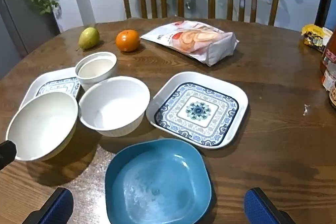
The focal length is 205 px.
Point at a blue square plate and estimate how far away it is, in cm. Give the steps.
Location: (158, 189)
Edges: (105, 201), (209, 175)
Apparent size = √((209 - 105)² + (201 - 175)²) = 107 px
Real size ≈ 13.6 cm
Depth = focal length × real size / apparent size = 205 × 13.6 / 107 = 26.1 cm
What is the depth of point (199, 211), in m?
0.225
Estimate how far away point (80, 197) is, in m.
0.267
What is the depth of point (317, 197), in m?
0.225
